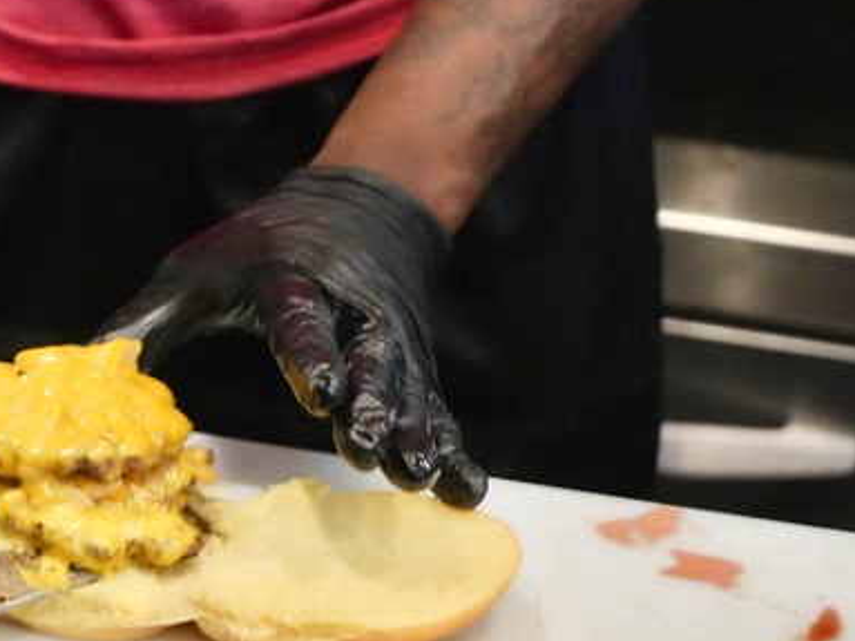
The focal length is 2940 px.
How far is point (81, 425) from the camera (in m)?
1.148
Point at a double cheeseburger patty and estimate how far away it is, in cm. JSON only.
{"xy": [72, 461], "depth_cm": 113.9}
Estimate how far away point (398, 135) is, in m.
1.374
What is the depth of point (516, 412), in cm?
156.0
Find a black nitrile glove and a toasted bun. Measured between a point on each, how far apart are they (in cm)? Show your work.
Black nitrile glove: at (329, 316), depth: about 122.0 cm
Toasted bun: at (311, 579), depth: about 116.0 cm
Gap in the image plane: about 10.6 cm
Depth gap = 122.0 - 116.0 = 6.0 cm
Distance = sqrt(gap in the image plane^2 + depth gap^2) = sqrt(10.6^2 + 6.0^2) = 12.2 cm
